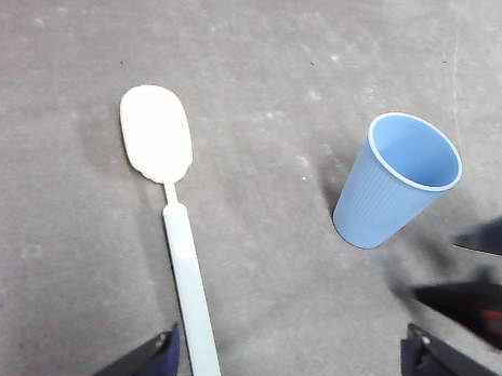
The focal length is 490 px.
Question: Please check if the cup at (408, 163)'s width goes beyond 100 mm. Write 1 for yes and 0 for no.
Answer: 0

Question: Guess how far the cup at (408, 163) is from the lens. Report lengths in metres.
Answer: 0.439 m from the camera.

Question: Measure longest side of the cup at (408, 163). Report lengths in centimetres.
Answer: 12.1 cm end to end.

